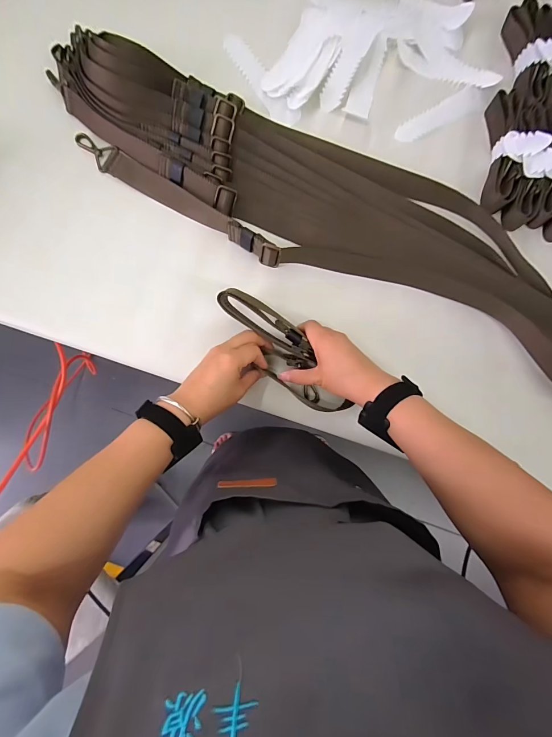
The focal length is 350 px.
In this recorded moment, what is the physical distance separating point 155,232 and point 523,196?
552 millimetres

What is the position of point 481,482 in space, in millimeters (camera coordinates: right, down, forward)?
(171, 95, 289)

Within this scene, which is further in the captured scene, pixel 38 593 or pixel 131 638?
pixel 38 593

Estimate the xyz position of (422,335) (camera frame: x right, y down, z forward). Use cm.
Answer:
(20.9, -4.7, 49.4)

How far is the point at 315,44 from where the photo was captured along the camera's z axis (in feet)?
1.813

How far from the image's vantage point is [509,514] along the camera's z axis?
0.882ft

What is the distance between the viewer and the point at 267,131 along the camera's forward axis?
513 millimetres

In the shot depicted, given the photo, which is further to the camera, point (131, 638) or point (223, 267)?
point (223, 267)

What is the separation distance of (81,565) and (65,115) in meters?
0.599

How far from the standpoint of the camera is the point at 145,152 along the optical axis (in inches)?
19.42

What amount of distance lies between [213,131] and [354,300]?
31.3 cm

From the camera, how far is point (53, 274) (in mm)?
479

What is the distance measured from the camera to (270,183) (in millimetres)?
500

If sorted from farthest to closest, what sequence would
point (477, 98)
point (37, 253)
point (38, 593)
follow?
point (477, 98)
point (37, 253)
point (38, 593)

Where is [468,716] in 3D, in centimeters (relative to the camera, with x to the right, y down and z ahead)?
(8.5, 15.4, 15.3)

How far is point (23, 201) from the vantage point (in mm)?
487

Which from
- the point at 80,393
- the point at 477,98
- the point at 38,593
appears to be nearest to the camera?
the point at 38,593

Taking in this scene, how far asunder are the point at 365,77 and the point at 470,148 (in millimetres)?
208

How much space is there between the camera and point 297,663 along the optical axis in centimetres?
16.4

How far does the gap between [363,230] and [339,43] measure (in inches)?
12.78

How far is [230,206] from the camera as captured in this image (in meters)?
0.493

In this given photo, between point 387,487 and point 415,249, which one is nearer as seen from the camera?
point 415,249

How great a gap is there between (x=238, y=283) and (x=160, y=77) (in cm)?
30.1
